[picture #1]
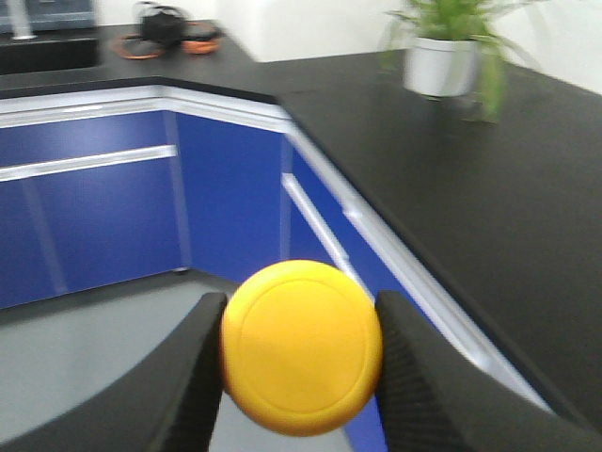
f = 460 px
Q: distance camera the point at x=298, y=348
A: 0.094 m.
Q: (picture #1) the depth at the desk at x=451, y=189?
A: 0.742 m.
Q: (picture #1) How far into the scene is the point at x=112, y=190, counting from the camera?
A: 1.365 m.
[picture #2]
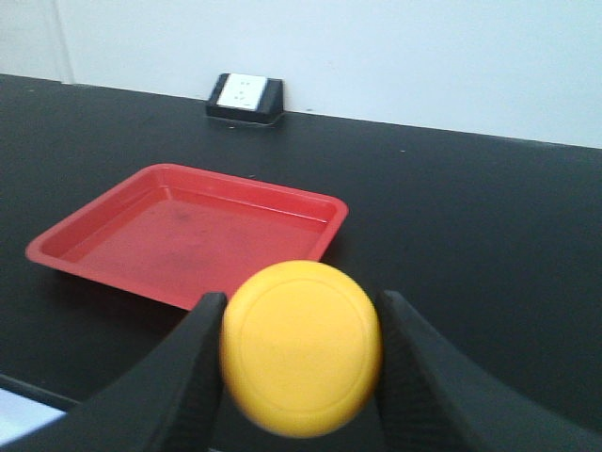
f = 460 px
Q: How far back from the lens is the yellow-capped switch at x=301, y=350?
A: 0.092 m.
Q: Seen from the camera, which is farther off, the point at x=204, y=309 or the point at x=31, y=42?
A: The point at x=31, y=42.
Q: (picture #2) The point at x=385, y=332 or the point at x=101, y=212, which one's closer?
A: The point at x=385, y=332.
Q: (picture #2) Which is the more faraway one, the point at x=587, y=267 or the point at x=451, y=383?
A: The point at x=587, y=267.
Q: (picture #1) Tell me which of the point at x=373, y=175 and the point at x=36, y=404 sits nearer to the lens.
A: The point at x=373, y=175.
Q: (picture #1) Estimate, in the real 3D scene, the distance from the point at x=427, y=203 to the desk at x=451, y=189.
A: 0.068 m.
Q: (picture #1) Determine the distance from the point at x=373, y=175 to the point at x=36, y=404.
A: 1.106 m.
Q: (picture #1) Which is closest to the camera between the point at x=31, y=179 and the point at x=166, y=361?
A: The point at x=166, y=361.
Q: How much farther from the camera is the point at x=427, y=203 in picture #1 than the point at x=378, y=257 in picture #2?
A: 0.116 m.
